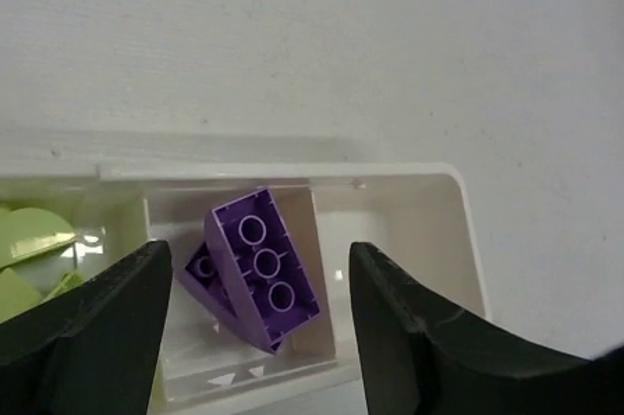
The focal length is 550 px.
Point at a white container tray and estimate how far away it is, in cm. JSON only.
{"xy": [404, 208], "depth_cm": 33.2}
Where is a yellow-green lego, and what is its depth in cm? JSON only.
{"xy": [4, 238], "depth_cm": 20.3}
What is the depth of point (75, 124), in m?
0.260
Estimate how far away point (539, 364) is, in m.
0.066
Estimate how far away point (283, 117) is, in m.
0.325
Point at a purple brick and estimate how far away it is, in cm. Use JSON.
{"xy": [265, 280], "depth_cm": 24.1}
